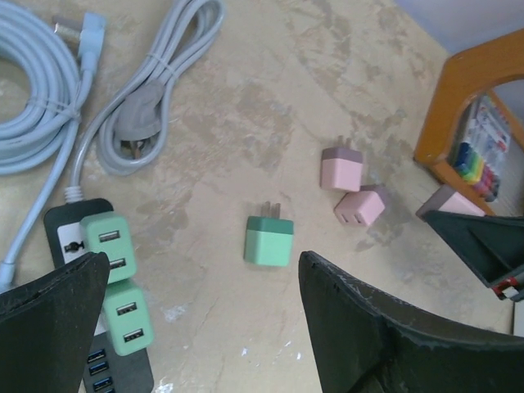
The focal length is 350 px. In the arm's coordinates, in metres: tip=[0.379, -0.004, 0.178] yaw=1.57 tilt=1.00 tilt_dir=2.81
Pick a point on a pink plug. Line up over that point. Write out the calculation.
Pink plug: pixel (361, 206)
Going straight down, the gripper lands at: (119, 243)
Error right in the picture ≈ 0.249 m
Error up in the picture ≈ 0.039 m
Picture right, in the arm's axes = (cos(yaw), sin(yaw)) = (cos(1.57), sin(1.57)) = (0.001, 1.000)
Picture up, in the arm's axes = (-sin(yaw), cos(yaw)) = (-1.000, 0.001)
Move = error right × picture right + error up × picture up = 0.249 × (0.001, 1.000) + 0.039 × (-1.000, 0.001) = (-0.039, 0.249) m
New position = tip + move = (0.379, -0.004) + (-0.039, 0.249) = (0.340, 0.245) m
Length of the move = √((-0.039)² + 0.249²) = 0.252 m
Lined up before the move (within 0.02 m)? 0.252 ≥ 0.02, so no
